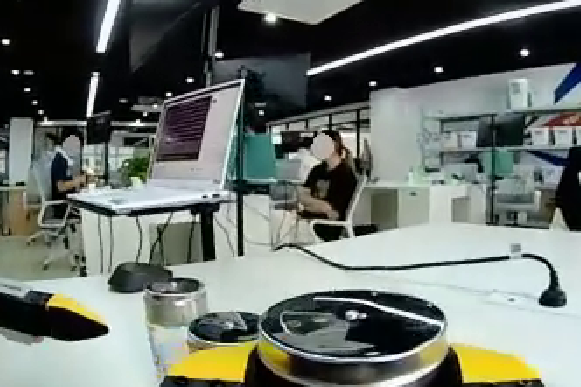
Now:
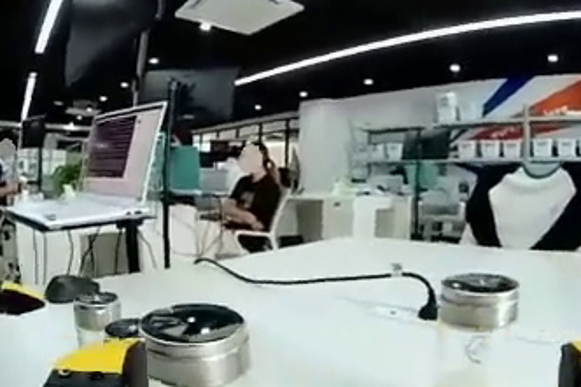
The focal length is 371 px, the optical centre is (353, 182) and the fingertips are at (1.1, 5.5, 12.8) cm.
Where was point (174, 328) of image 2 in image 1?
[325, 328]
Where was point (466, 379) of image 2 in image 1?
out of view
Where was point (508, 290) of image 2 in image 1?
out of view
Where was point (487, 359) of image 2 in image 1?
out of view
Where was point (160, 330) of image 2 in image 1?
[299, 330]
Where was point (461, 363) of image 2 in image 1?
out of view
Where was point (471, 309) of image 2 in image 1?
out of view
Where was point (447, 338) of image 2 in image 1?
out of view
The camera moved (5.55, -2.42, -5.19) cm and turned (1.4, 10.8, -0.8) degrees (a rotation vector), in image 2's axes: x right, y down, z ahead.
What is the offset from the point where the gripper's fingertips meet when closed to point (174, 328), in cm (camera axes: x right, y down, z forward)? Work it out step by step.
Match in image 1: (325, 328)
Lens distortion: too large to triangulate
Depth by eye ~ 14.1 cm
Right of the camera ~ -7.9 cm
Down from the camera ~ 6.5 cm
From the fingertips = (right, down, depth) - fingertips = (-7.9, 6.5, 14.1) - (1.1, 5.5, 12.8) = (-9.0, 1.0, 1.3) cm
Would closing now pinch that exact spot? no
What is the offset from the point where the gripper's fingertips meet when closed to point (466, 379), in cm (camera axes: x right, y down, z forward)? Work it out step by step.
Match in image 1: out of view, so can't triangulate
Depth by eye ~ 20.6 cm
Right of the camera ~ 7.2 cm
Down from the camera ~ 12.6 cm
From the fingertips = (right, down, depth) - fingertips = (7.2, 12.6, 20.6) - (1.1, 5.5, 12.8) = (6.1, 7.1, 7.8) cm
Would closing now pinch that exact spot? no
